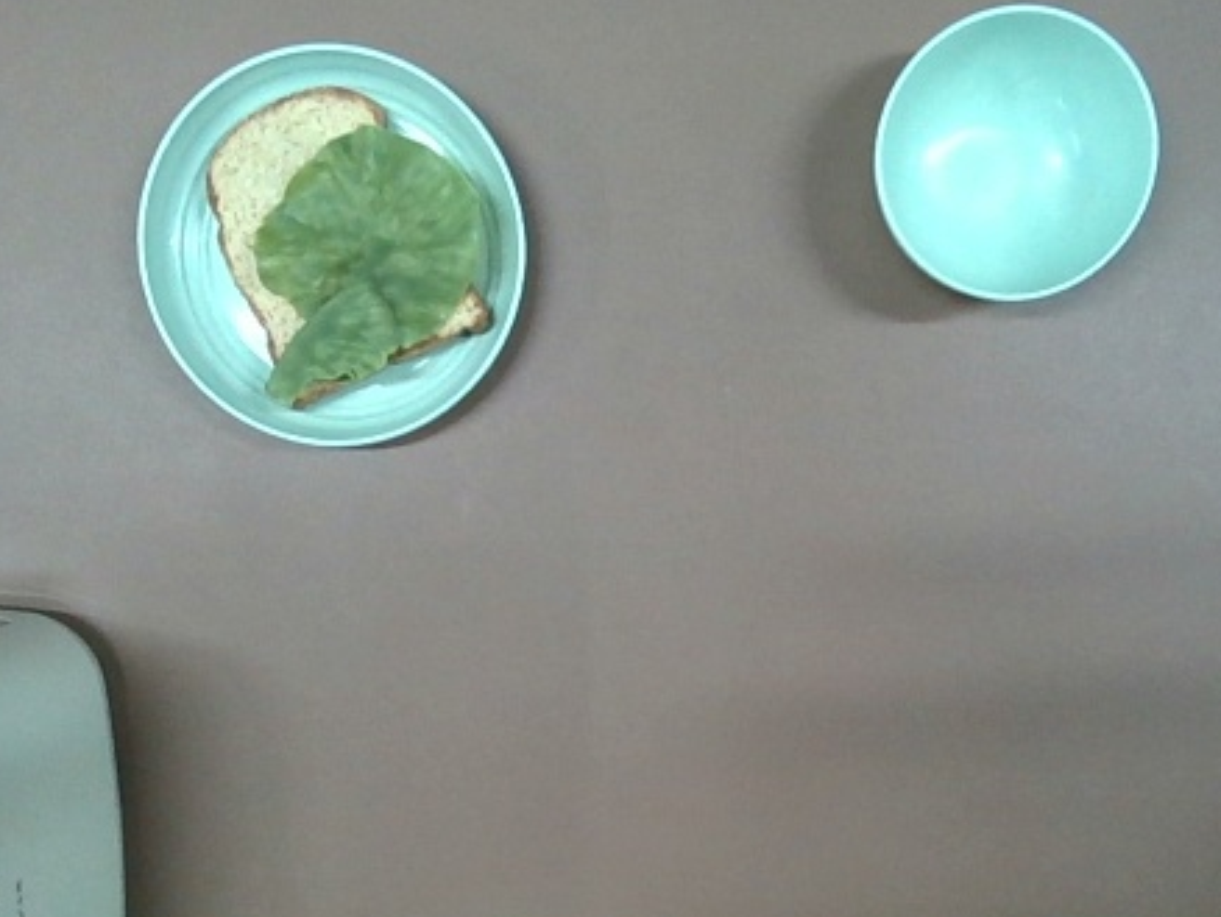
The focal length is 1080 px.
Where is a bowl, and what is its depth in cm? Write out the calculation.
Location: (1016, 135)
Opposite edges: (1017, 6), (1017, 299)
Apparent size = 299 - 6 = 293 px
Actual size ≈ 13.4 cm
Distance from the camera = focal length × actual size / apparent size = 1080 × 13.4 / 293 = 49.4 cm
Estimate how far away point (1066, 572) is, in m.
0.596
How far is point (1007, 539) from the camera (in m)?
0.593
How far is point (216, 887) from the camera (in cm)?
63.1
